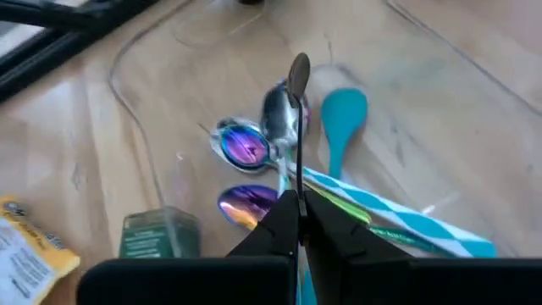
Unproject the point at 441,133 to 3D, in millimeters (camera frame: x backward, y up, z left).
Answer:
(-198, 15, -123)

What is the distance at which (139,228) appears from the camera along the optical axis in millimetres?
193

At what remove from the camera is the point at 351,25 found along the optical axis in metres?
0.265

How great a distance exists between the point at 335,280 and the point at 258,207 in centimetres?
13.1

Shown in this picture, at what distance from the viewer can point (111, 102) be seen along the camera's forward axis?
1.073ft

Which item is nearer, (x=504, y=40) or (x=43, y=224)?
(x=504, y=40)

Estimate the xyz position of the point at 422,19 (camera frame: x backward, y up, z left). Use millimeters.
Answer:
(-244, 122, -134)

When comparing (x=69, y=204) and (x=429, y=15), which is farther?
(x=69, y=204)

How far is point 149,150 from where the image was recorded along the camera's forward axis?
278 millimetres

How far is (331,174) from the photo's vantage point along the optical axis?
0.683 ft

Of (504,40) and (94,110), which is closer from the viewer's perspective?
(504,40)

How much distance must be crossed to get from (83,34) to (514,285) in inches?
19.16

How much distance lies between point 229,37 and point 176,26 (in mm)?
90

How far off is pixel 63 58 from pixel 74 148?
167mm

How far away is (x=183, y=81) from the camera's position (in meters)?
0.304

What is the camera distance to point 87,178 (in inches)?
11.33

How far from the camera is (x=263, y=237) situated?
6.6cm

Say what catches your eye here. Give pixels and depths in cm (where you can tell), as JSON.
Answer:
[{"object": "silver spoon", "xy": [278, 114], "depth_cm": 21.0}, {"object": "thin dark spoon", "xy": [298, 76]}]
